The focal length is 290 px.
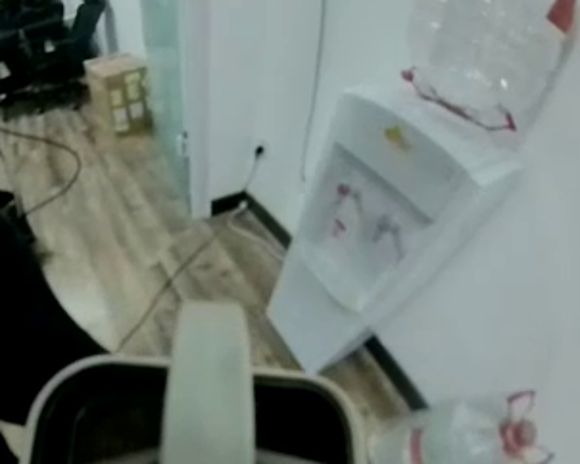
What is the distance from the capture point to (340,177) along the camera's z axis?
0.619m

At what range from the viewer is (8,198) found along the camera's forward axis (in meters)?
0.963

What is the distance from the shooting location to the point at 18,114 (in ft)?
7.066

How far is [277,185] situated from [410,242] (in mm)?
823

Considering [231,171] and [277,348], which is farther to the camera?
[231,171]

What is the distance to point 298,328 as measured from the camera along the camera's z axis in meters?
0.921

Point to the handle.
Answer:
[208,418]

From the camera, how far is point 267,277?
123.8 centimetres

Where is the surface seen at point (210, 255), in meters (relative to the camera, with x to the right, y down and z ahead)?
(-0.347, 0.099, 1.251)

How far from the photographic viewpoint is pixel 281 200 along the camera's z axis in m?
1.293

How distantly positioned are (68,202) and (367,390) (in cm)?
174.7

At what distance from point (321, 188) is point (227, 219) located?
859 mm

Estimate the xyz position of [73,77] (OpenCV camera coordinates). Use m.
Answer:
(-2.021, -1.733, 2.375)

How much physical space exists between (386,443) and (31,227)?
1.876 meters

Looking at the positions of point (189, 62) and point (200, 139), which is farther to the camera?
point (200, 139)

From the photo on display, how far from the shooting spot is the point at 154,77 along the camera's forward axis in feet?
4.684

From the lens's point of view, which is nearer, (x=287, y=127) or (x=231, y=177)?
(x=287, y=127)

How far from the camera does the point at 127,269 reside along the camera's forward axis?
110.3 cm
